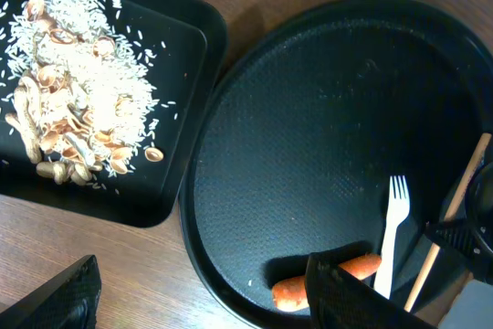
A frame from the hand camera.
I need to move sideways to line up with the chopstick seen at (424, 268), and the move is 260 millimetres right.
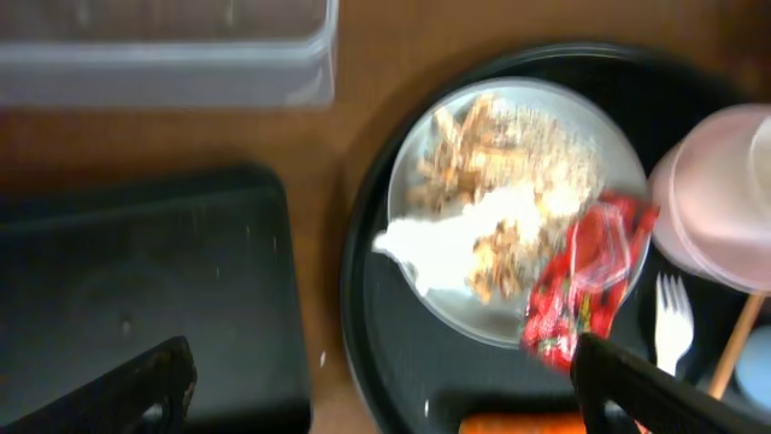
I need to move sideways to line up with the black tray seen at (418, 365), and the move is 23 millimetres right.
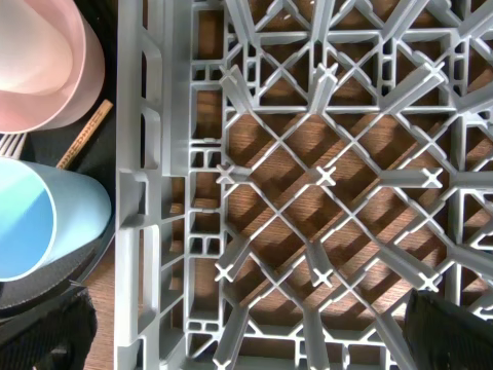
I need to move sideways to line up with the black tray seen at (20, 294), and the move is 206 millimetres left.
